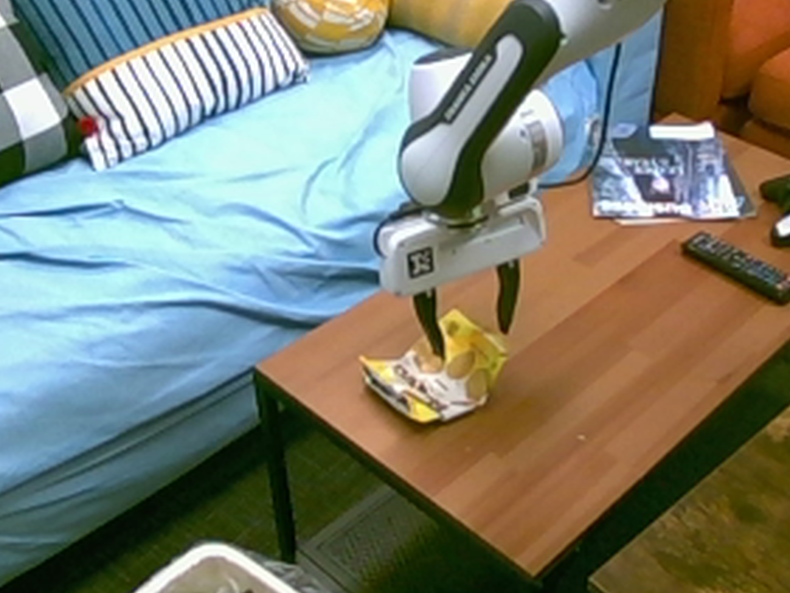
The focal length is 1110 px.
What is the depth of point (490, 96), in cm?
98.4
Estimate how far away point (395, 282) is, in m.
1.203
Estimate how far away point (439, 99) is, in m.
1.138
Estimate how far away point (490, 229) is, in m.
1.248
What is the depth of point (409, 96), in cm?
115.9
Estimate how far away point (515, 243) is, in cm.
127.0
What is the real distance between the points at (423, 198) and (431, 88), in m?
0.136
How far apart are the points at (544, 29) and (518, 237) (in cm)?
37.8
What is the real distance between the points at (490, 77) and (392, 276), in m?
0.307
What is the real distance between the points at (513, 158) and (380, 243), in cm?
20.1
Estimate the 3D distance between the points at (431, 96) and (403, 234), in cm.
15.3
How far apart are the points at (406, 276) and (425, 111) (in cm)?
18.5
